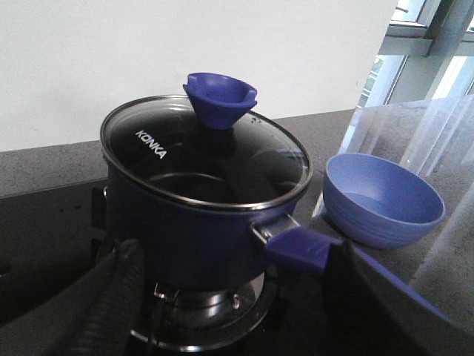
Q1. How far are the gripper fingertips from the blue bowl at [381, 204]? Answer in cm.
A1. 44.9 centimetres.

